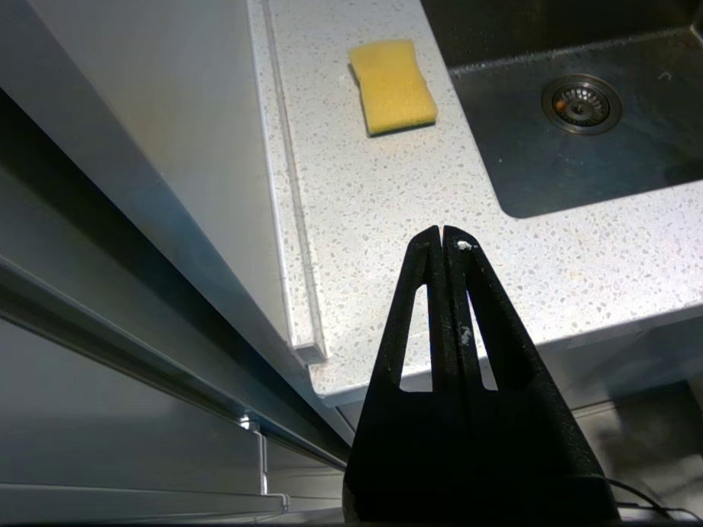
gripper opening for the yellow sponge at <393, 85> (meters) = 0.06
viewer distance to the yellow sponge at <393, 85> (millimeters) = 422
